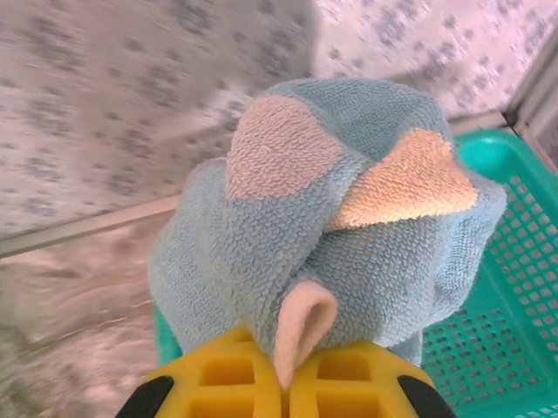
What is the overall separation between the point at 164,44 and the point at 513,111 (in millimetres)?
448

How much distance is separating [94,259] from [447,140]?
461 mm

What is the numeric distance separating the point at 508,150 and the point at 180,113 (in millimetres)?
321

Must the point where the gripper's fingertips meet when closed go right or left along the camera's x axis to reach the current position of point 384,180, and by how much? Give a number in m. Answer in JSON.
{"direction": "right", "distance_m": 0.023}

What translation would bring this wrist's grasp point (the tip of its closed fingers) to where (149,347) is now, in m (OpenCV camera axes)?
(-0.148, 0.120, 0.286)

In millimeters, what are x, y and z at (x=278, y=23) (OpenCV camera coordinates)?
(-1, -162, 293)

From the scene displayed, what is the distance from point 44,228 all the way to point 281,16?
17.10 inches

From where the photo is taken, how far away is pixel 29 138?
0.347 metres

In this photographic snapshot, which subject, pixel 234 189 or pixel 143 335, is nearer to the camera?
pixel 234 189

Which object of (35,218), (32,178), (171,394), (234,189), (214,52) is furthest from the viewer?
(35,218)

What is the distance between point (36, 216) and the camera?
46.3cm

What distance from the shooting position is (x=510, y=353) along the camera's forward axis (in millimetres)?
319

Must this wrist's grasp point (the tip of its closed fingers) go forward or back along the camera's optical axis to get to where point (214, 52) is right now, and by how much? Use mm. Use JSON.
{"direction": "forward", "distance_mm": 212}

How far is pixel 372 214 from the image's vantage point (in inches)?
3.05

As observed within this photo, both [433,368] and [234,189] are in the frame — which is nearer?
[234,189]

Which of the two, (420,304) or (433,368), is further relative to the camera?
(433,368)

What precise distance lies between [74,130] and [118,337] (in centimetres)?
23.5

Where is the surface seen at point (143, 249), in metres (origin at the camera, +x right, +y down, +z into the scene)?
(-0.176, 0.052, 0.436)

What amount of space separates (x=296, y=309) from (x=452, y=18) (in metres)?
0.367

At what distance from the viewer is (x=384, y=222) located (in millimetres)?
79

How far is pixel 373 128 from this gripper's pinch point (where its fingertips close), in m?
0.065

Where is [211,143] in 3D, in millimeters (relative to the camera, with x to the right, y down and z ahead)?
(-83, -80, 409)

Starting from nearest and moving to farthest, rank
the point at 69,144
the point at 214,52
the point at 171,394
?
1. the point at 171,394
2. the point at 214,52
3. the point at 69,144

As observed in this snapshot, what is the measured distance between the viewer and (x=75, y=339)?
39.7 cm

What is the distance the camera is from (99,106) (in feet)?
1.085

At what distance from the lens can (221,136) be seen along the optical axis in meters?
0.402

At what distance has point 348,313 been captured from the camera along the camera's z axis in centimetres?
7.3
